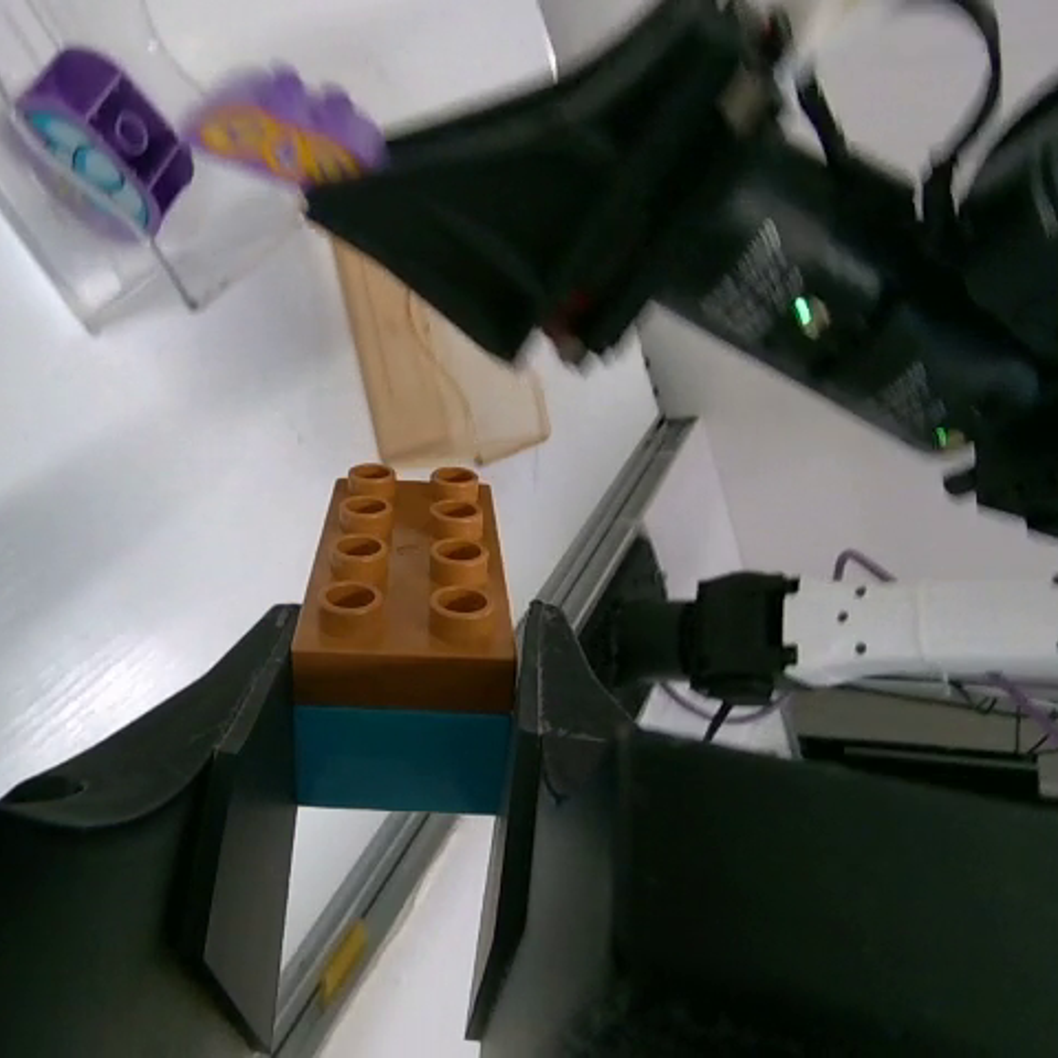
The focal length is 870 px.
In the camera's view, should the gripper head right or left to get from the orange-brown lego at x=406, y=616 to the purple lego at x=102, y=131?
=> left
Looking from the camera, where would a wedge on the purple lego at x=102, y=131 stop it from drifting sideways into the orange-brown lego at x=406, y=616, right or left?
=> right
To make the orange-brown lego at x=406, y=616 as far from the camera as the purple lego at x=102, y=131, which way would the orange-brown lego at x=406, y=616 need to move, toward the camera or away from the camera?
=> away from the camera
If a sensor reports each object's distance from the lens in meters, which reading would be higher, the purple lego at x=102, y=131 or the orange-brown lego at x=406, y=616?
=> the purple lego
